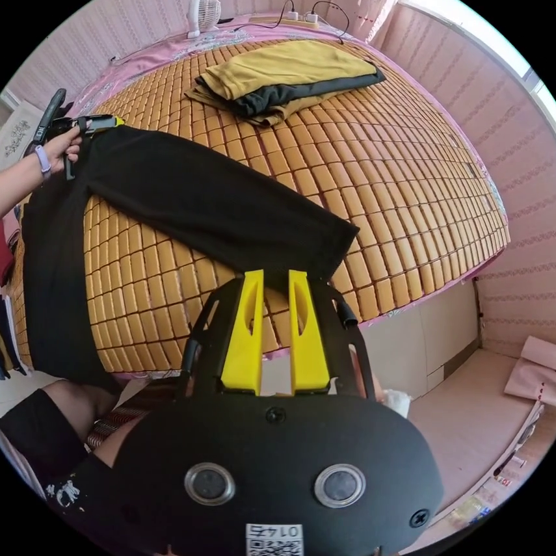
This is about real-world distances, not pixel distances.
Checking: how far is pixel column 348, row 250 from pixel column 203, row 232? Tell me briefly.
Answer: About 6.1 in.
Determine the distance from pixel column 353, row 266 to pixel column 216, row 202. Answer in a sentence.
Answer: It comes to 6.4 in.
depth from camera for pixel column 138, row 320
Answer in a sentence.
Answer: The depth is 7.0 in.
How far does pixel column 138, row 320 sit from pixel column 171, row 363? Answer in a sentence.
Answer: They're about 2.5 in apart.
